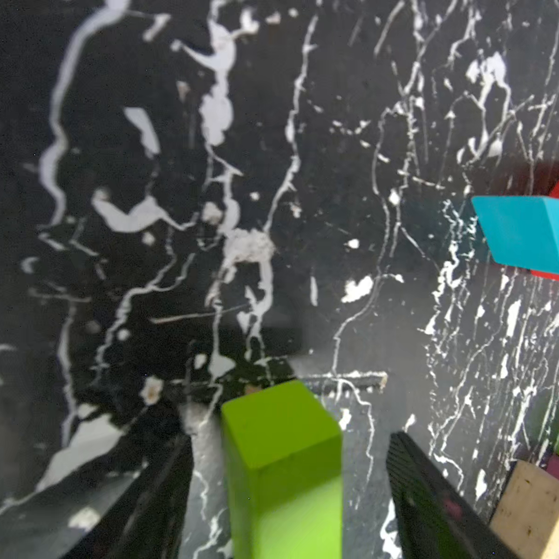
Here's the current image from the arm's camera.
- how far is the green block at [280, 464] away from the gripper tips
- approx 0.6 in
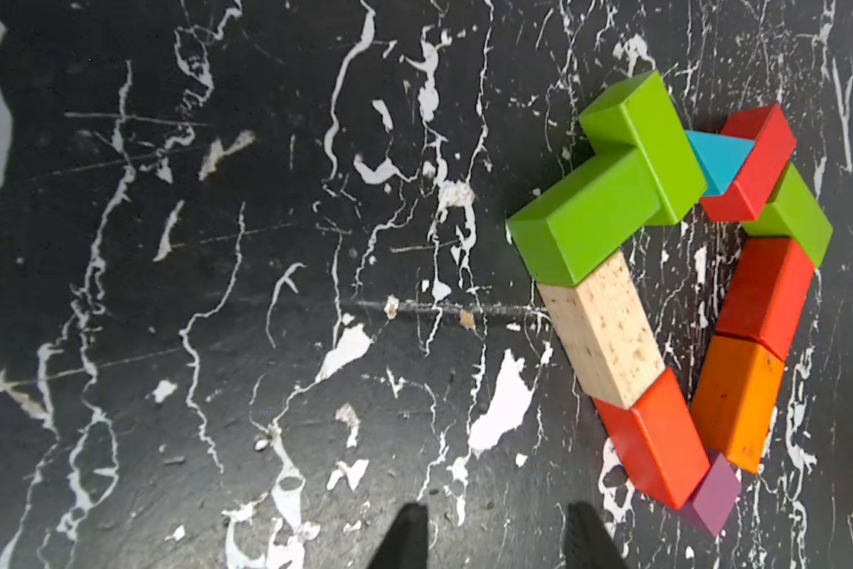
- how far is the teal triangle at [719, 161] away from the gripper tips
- approx 8.0 in
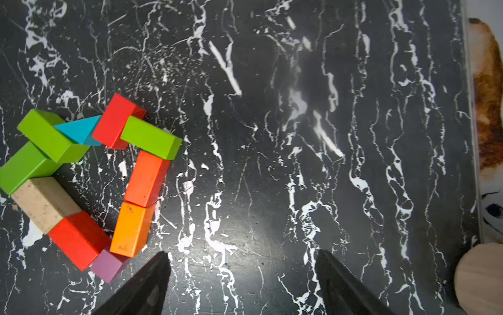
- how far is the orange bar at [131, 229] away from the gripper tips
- approx 7.5 in
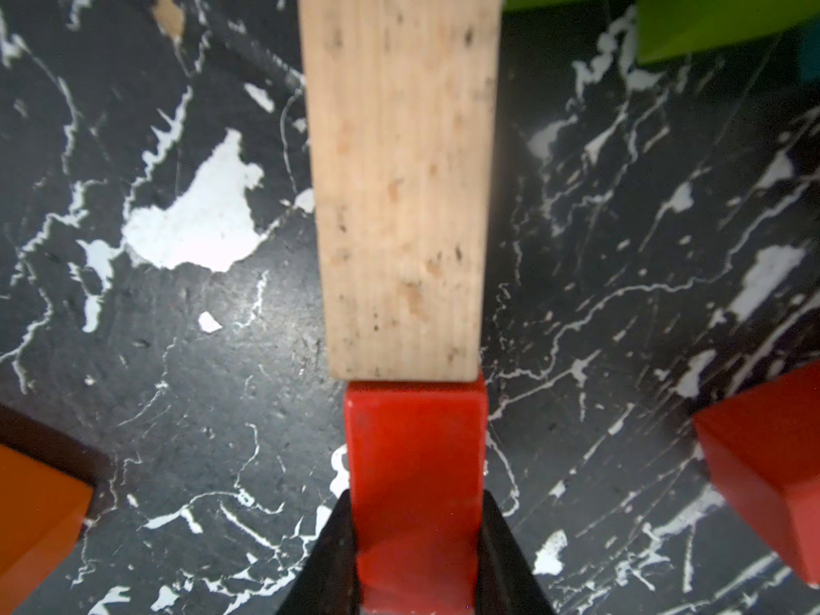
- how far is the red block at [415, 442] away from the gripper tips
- approx 1.6 in
